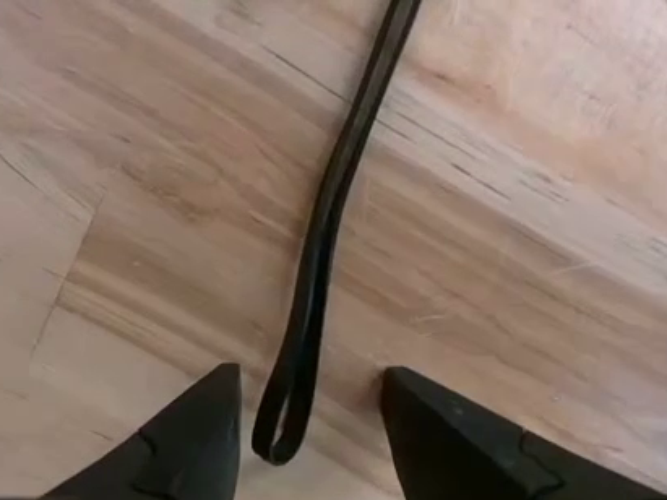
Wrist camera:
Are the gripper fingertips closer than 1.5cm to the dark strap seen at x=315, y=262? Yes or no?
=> no
